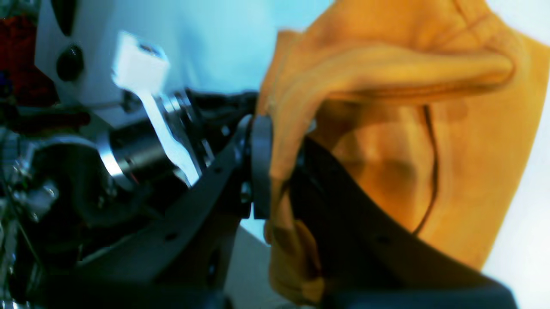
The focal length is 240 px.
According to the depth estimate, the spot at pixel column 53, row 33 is 65.5 centimetres from the camera.
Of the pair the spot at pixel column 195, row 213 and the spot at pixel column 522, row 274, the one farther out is the spot at pixel column 522, row 274.
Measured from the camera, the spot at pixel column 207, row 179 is 7.9 centimetres away.
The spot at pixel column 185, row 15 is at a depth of 32.6 centimetres.
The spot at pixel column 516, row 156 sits 13.7 centimetres from the camera.
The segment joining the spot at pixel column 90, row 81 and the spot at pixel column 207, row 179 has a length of 63.3 centimetres.
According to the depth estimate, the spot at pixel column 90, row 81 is 53.4 centimetres from the camera.
